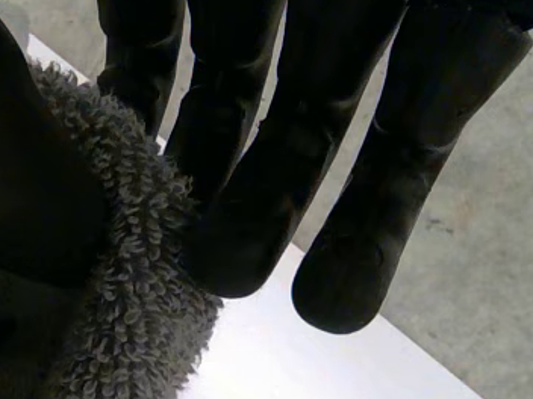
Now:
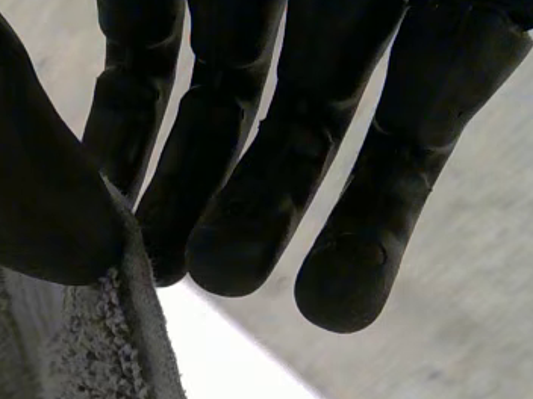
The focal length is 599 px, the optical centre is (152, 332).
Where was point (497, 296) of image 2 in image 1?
[503, 129]
